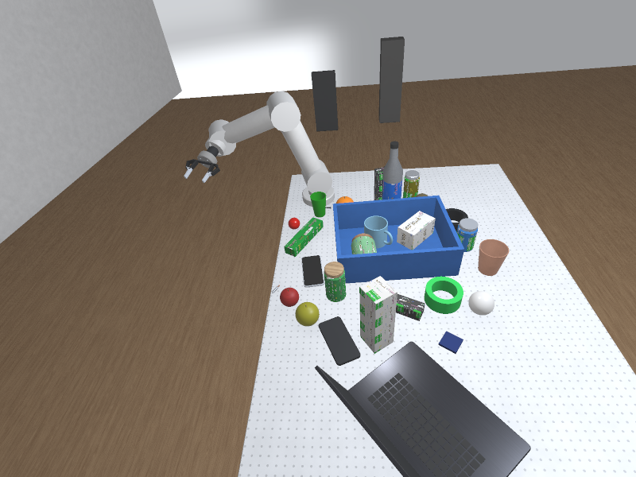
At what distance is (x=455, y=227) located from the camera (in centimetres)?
136.6

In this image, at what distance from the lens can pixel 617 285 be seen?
2268 millimetres

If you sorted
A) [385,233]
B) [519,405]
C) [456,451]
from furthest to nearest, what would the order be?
[385,233] > [519,405] > [456,451]

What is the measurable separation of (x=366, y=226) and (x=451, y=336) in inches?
18.72

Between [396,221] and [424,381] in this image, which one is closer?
[424,381]

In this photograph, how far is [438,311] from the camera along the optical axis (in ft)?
3.69

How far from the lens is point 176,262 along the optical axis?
9.108 ft

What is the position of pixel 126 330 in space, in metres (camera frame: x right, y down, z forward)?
(-1.217, 0.582, 2.335)

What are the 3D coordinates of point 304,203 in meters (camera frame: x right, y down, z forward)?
(-0.061, -0.152, 1.624)

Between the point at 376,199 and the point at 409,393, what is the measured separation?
830mm

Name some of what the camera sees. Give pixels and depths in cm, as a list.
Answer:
- cup (490, 262): 117.5 cm
- box (304, 237): 139.8 cm
- jar (411, 184): 149.3 cm
- mug (378, 234): 132.1 cm

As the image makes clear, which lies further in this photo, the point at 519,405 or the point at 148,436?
the point at 148,436

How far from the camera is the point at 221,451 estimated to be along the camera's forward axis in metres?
1.74

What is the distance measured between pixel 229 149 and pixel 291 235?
0.45 metres

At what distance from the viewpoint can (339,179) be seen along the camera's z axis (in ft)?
5.74

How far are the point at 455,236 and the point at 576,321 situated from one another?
41.2 centimetres

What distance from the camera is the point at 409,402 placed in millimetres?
919

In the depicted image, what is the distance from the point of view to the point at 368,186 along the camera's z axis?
168.4 centimetres
